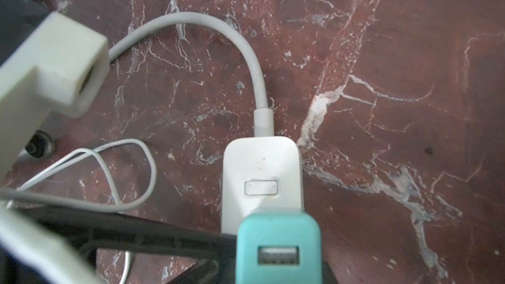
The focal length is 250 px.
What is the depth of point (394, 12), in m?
0.15
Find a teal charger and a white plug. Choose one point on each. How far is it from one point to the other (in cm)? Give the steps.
Teal charger: at (278, 264), depth ≈ 7.3 cm
White plug: at (263, 160), depth ≈ 12.8 cm
Gap in the image plane ≈ 2.4 cm
Depth gap = 12.8 - 7.3 = 5.5 cm
Distance = sqrt(gap in the image plane^2 + depth gap^2) = sqrt(2.4^2 + 5.5^2) = 6.0 cm
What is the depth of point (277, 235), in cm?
7.5
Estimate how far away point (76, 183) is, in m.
0.20
